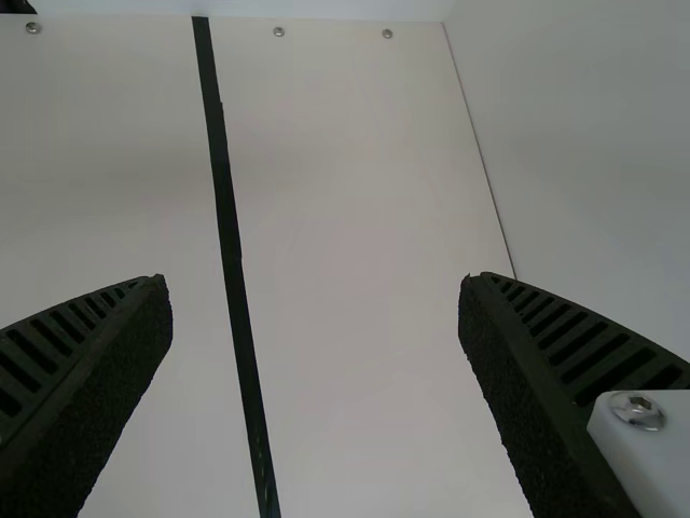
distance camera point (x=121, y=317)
Around 0.092 meters
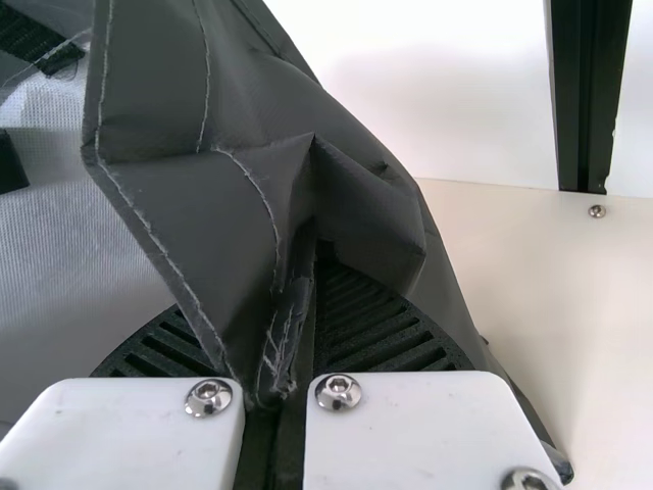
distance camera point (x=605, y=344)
Around 0.328 meters
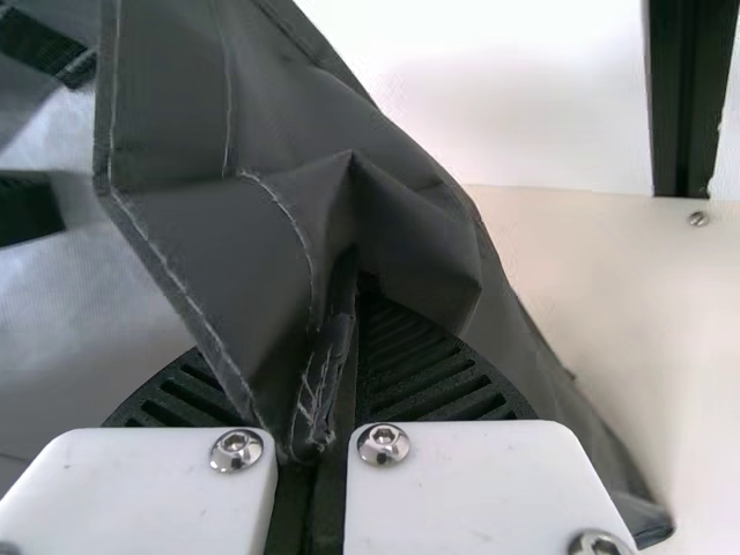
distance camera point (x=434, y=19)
Around 0.314 meters
